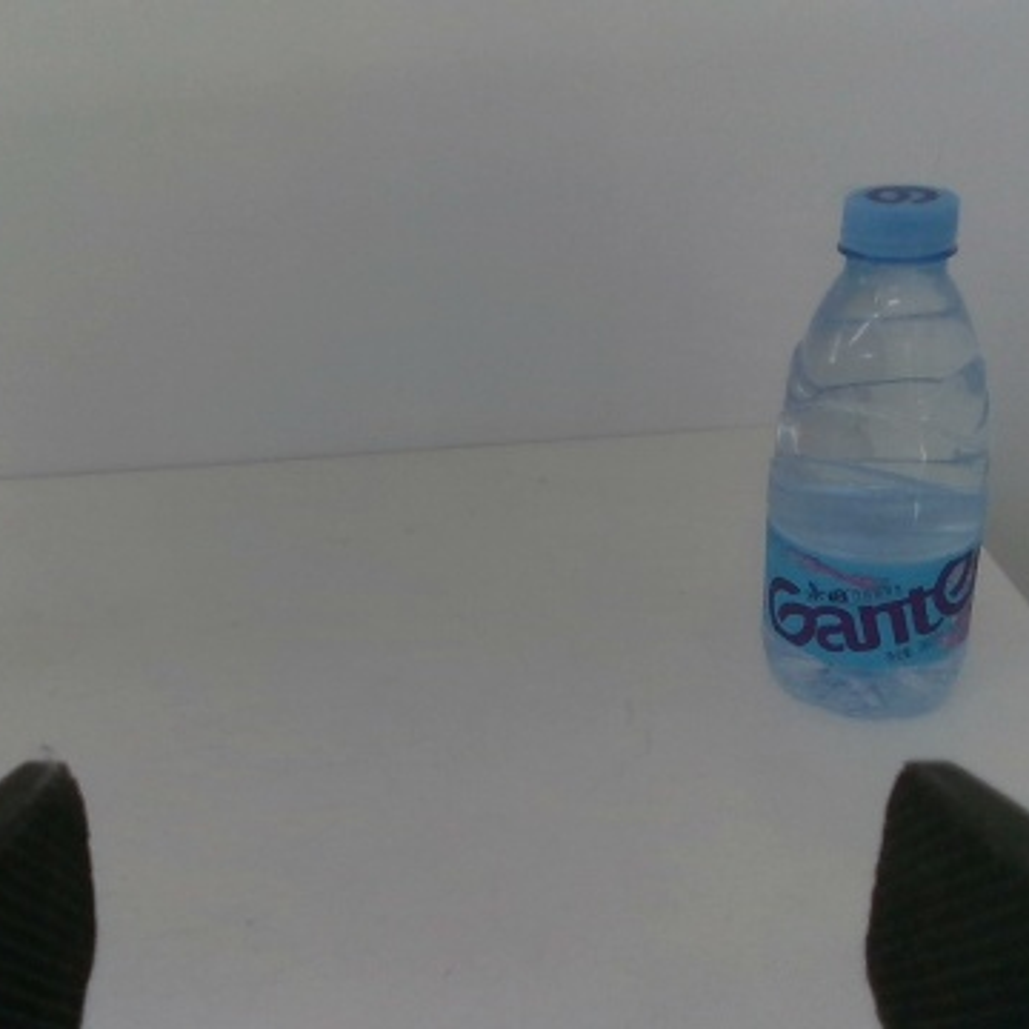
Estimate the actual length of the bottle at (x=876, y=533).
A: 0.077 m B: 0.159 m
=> B: 0.159 m
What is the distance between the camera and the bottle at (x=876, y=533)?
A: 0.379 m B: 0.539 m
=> A: 0.379 m
